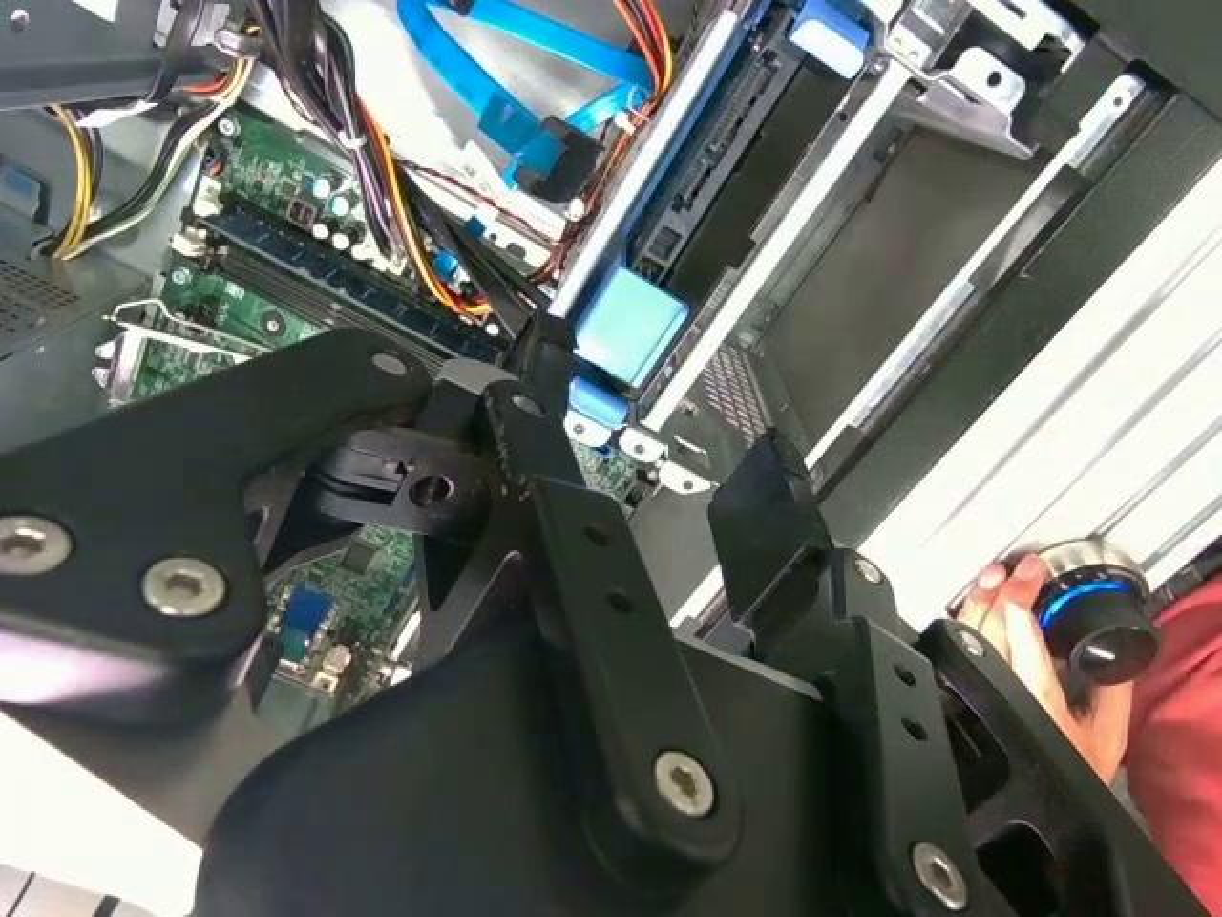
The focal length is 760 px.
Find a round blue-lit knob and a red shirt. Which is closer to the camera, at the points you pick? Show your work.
Round blue-lit knob: at (1093, 602), depth ≈ 39.6 cm
Red shirt: at (1173, 759), depth ≈ 59.9 cm
Comparison: 39.6 < 59.9
Closer to the camera: round blue-lit knob
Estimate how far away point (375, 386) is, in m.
0.099
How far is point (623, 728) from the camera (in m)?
0.064
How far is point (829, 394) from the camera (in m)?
0.260
